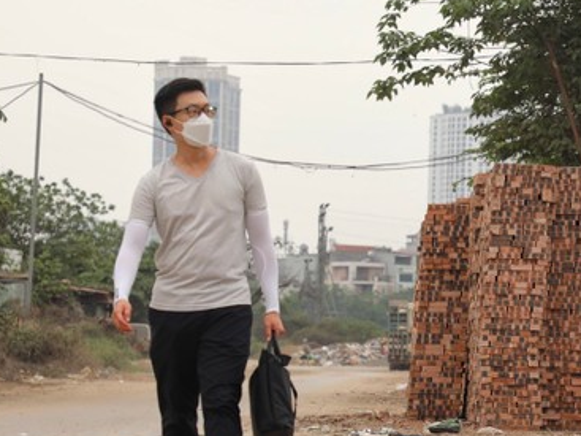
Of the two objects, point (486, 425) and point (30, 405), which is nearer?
point (486, 425)

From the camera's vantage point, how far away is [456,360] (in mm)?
18089

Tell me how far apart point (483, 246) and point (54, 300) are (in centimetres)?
3669

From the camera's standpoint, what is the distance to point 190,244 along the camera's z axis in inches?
267

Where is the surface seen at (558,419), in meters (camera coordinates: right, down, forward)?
(2.93, 2.21, 16.63)

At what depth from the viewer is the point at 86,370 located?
37.9 m

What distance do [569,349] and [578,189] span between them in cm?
178

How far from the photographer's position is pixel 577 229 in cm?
1674

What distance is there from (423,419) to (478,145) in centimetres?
1387

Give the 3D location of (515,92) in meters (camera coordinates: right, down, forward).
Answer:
(4.23, -2.36, 28.73)

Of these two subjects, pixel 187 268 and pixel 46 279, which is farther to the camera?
pixel 46 279

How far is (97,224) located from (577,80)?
32.6 metres

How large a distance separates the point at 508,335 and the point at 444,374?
5.98ft

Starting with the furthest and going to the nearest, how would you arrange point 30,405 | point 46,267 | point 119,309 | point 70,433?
1. point 46,267
2. point 30,405
3. point 70,433
4. point 119,309

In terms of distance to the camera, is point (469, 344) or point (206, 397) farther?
point (469, 344)

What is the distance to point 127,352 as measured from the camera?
47382 mm

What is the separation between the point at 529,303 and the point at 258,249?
9.80 meters

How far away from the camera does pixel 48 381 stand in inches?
1323

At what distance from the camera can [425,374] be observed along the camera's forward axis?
18.0 meters

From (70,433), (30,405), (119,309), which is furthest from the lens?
(30,405)

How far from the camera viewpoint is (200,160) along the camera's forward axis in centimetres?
695

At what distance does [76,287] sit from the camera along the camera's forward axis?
53.1 m

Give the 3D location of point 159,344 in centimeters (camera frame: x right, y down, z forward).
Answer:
(-58, 56, 681)
